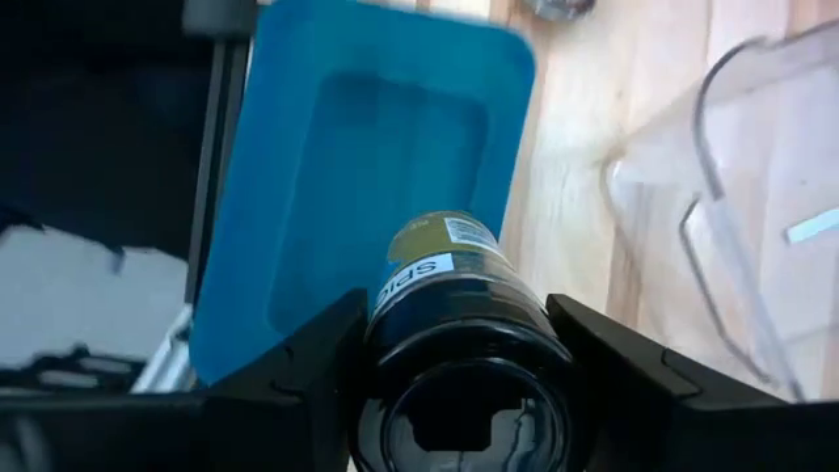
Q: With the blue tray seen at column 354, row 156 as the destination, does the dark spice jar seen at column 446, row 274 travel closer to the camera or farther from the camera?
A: farther
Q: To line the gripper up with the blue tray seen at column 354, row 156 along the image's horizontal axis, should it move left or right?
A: left
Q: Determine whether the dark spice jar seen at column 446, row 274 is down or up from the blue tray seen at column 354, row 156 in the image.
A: down
